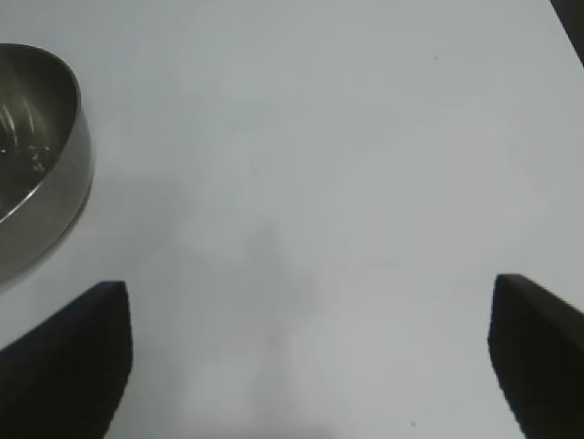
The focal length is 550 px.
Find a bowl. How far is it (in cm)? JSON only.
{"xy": [56, 184], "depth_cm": 37.1}
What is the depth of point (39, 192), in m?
0.35
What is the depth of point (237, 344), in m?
0.35
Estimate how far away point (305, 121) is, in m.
0.47
